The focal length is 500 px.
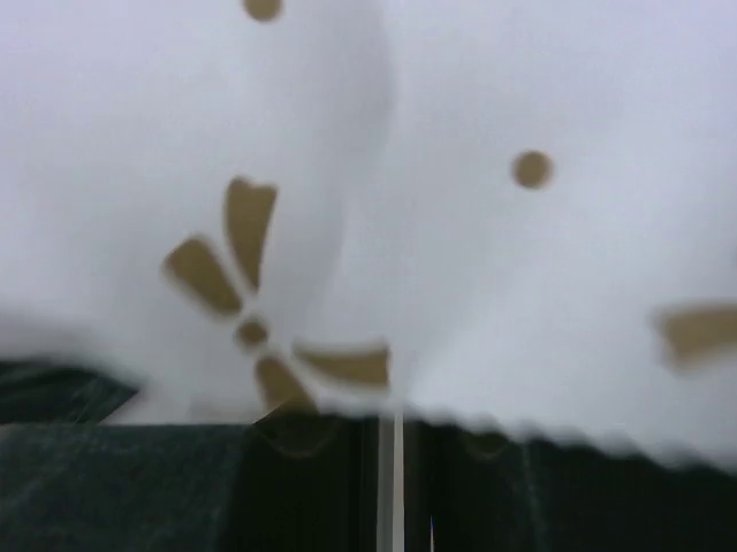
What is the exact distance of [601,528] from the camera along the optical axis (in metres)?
0.03

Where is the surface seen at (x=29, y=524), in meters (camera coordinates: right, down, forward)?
(-0.021, 0.016, 0.032)

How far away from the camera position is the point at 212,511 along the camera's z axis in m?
0.03

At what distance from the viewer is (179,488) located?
0.03m

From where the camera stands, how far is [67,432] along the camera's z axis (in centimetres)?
3.6

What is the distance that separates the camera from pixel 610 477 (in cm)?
3.2

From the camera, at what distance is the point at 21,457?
3.5 centimetres

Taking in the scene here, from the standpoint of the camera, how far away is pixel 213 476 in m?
0.03

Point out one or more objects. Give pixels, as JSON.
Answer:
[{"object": "narrow slit", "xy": [396, 426]}]

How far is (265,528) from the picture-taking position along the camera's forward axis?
0.04m

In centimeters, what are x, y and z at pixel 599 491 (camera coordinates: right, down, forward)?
(1.5, 1.4, 3.1)
